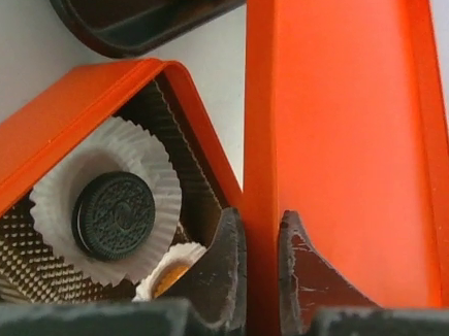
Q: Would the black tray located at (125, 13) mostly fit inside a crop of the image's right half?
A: no
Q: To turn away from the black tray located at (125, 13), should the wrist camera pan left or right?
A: right
